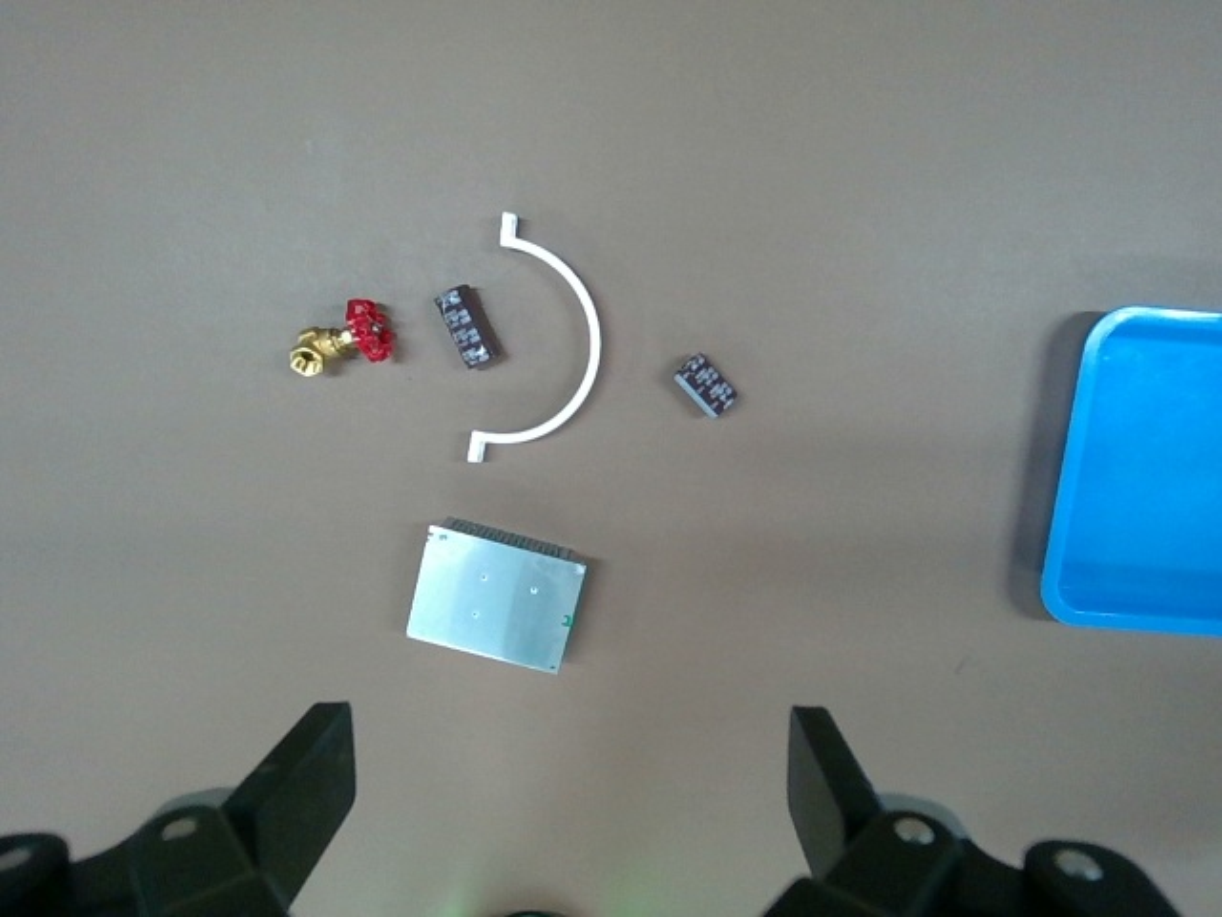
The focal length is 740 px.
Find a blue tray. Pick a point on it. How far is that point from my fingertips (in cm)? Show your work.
Where the fingertips would meet: pixel (570, 746), depth ≈ 16.4 cm
Blue tray: pixel (1135, 543), depth ≈ 63.2 cm
Ahead = object depth - fingertip depth = 63.2 - 16.4 = 46.8 cm
Right of the fingertips ≈ 45.7 cm
Down from the fingertips ≈ 0.4 cm
Total distance = √(ahead² + right² + down²) = √(46.8² + 45.7² + 0.4²) = 65.4 cm
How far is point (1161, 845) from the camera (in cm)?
68.1
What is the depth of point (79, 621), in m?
0.64
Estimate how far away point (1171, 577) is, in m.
0.64
